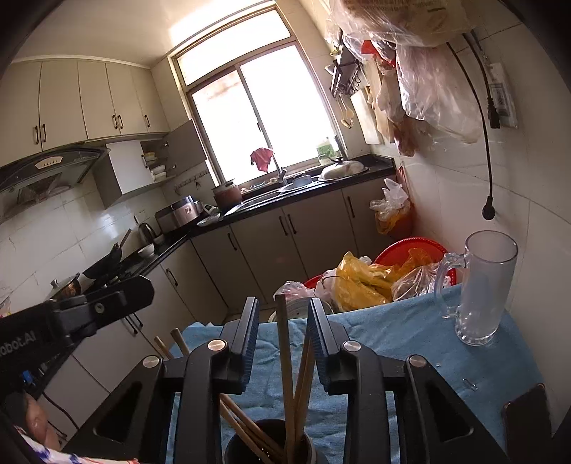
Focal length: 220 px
**Question:** Compute the depth of the holder at pixel [276, 429] in camera coordinates. [centimeters]
**Answer:** Roughly 15.4 cm.

**Question:** Which lies at a shorter distance from the camera: the surface at [333, 180] or the surface at [199, 309]?
**Answer:** The surface at [333, 180].

**Question:** Along the viewing direction, how far away is the surface at [135, 98]? [centimeters]
**Answer:** Roughly 124.3 cm.

**Question:** What's the depth to the surface at [164, 266]? [centimeters]
**Answer:** Roughly 122.6 cm.

